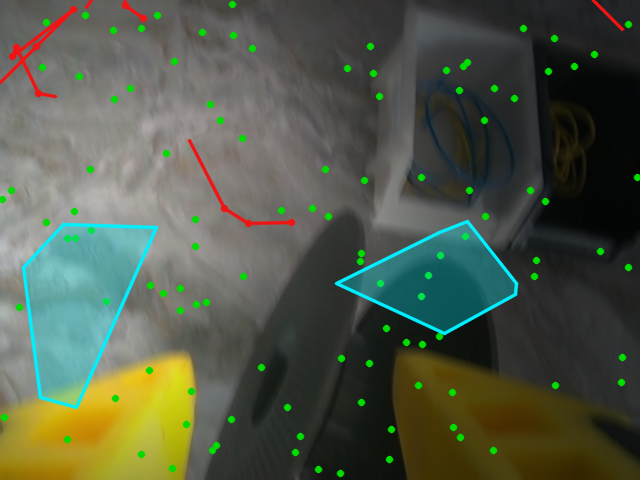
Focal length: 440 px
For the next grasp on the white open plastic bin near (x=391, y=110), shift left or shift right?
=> Right
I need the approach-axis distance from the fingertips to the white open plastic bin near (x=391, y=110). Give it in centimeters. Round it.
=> 31 centimeters
